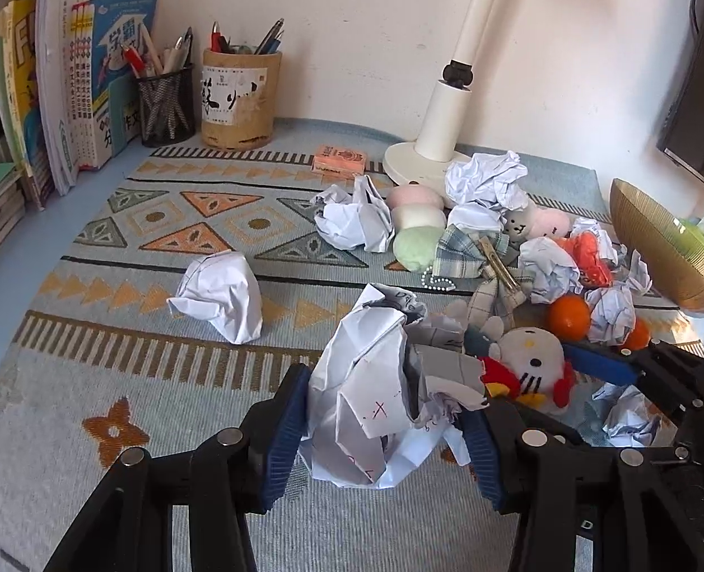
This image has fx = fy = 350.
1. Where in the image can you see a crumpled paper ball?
(377, 389)
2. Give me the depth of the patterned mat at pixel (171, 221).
~27 centimetres
